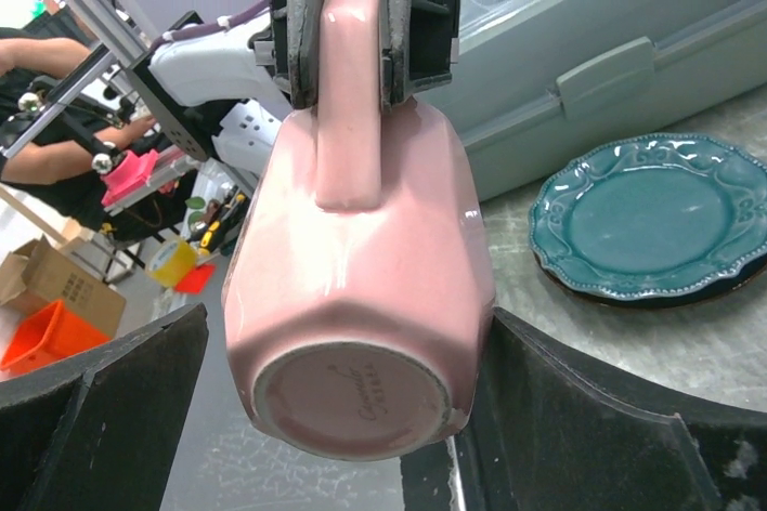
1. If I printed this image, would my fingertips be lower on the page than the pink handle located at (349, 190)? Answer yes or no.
Yes.
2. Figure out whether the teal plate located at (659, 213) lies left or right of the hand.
Right.
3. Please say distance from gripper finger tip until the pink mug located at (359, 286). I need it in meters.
Approximately 0.05 metres.
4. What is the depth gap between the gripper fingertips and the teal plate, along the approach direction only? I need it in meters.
Approximately 0.24 metres.
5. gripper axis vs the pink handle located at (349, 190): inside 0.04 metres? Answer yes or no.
No.
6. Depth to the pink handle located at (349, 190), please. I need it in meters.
Approximately 0.11 metres.
